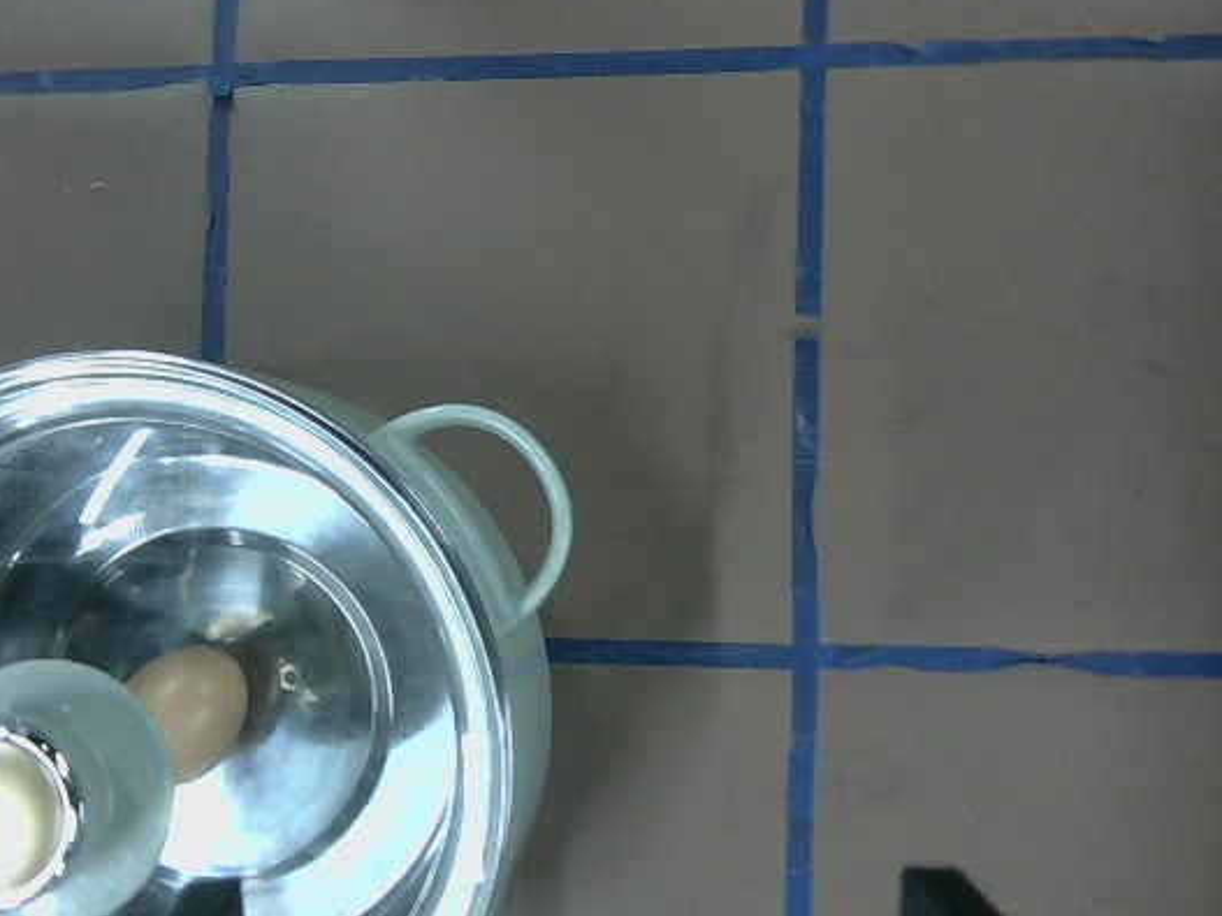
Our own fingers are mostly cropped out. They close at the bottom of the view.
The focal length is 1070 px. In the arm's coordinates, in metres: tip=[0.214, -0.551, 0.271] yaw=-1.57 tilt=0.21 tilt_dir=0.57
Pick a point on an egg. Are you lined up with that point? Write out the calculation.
Egg: pixel (193, 687)
Going straight down, the gripper lands at: (595, 708)
Error right in the picture ≈ -0.138 m
Error up in the picture ≈ 0.014 m
Picture right, in the arm's axes = (cos(yaw), sin(yaw)) = (cos(-1.57), sin(-1.57)) = (0.001, -1.000)
Picture up, in the arm's axes = (-sin(yaw), cos(yaw)) = (1.000, 0.001)
Move = error right × picture right + error up × picture up = -0.138 × (0.001, -1.000) + 0.014 × (1.000, 0.001) = (0.014, 0.138) m
Goal = tip + move = (0.214, -0.551) + (0.014, 0.138) = (0.228, -0.413) m
Distance to move = √(0.014² + 0.138²) = 0.139 m
Lined up (within 0.02 m)? 0.139 ≥ 0.02, so no
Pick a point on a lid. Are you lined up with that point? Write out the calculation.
Lid: pixel (105, 513)
Going straight down, the gripper lands at: (595, 708)
Error right in the picture ≈ -0.174 m
Error up in the picture ≈ 0.076 m
Picture right, in the arm's axes = (cos(yaw), sin(yaw)) = (cos(-1.57), sin(-1.57)) = (0.001, -1.000)
Picture up, in the arm's axes = (-sin(yaw), cos(yaw)) = (1.000, 0.001)
Move = error right × picture right + error up × picture up = -0.174 × (0.001, -1.000) + 0.076 × (1.000, 0.001) = (0.076, 0.174) m
Goal = tip + move = (0.214, -0.551) + (0.076, 0.174) = (0.290, -0.377) m
Distance to move = √(0.076² + 0.174²) = 0.190 m
Lined up (within 0.02 m)? 0.190 ≥ 0.02, so no
